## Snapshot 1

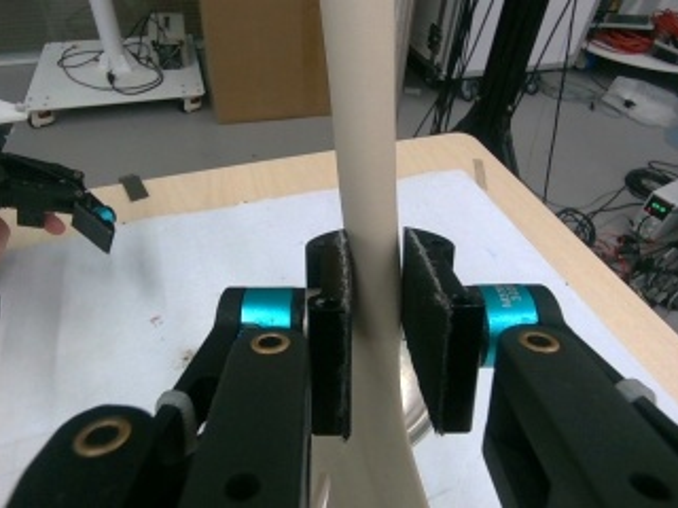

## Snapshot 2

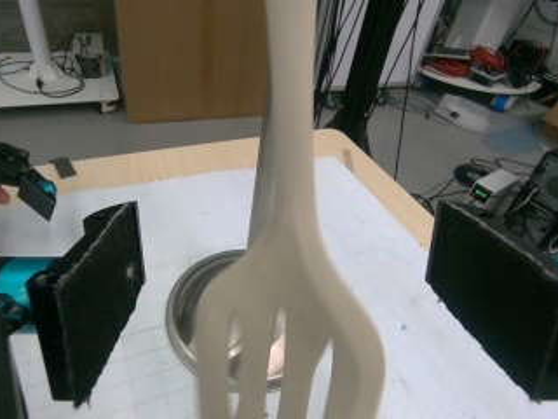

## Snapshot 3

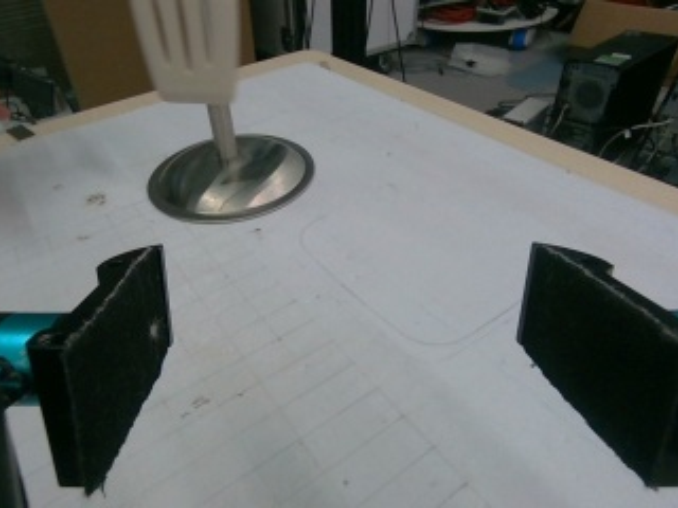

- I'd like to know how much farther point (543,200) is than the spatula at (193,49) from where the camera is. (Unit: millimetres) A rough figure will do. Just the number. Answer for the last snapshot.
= 55
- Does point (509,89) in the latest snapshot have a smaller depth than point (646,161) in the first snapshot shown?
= no
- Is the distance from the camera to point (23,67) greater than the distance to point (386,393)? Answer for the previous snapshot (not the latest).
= yes
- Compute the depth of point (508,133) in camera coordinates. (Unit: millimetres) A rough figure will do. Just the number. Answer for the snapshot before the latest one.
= 2345
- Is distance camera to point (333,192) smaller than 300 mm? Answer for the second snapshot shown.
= no
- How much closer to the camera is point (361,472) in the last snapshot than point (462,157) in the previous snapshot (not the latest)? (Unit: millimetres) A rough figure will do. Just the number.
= 1831
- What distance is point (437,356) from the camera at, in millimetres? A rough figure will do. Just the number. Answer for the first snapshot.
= 82
